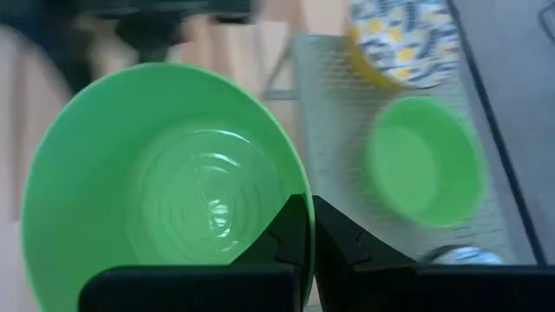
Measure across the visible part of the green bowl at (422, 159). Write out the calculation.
Physical span ≈ 10.3 cm
Opposite edges: (401, 214), (452, 112)
Span in pixels = √((452 − 401)² + (214 − 112)²) = 114 px
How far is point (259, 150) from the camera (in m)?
0.14
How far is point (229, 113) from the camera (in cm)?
12.9
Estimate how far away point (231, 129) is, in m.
0.14
